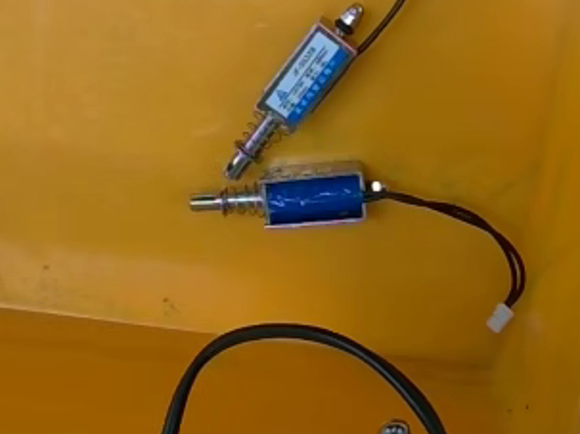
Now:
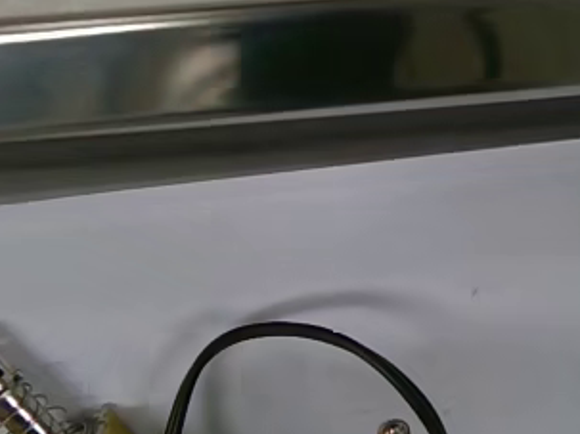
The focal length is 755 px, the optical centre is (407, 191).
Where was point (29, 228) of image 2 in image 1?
out of view
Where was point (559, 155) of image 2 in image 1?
out of view
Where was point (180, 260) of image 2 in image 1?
out of view
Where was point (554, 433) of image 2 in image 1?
out of view
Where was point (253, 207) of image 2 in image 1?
out of view
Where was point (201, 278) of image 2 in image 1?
out of view
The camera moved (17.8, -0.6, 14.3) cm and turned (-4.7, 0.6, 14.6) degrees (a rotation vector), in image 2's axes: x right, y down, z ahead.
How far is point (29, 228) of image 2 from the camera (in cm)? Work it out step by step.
Match in image 1: out of view, so can't triangulate
Estimated depth ≈ 11.3 cm
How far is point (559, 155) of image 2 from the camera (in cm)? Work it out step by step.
Match in image 1: out of view, so can't triangulate
Estimated depth ≈ 12.1 cm
